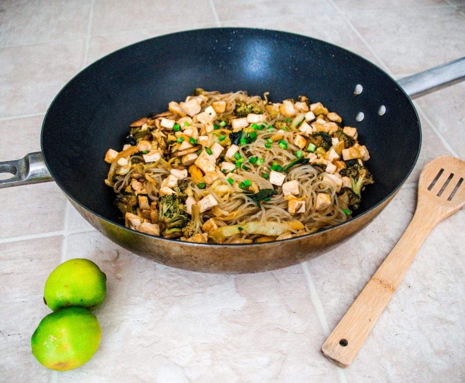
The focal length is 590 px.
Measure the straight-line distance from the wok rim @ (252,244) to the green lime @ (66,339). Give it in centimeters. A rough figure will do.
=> 17 cm
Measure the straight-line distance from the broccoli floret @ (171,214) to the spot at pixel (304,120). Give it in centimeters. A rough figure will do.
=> 21 cm
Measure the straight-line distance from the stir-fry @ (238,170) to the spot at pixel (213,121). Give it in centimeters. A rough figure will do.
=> 9 cm
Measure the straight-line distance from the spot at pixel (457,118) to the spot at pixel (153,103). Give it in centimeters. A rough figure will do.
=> 39 cm
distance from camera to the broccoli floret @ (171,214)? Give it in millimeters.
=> 575 mm
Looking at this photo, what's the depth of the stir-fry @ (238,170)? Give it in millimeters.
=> 629 mm
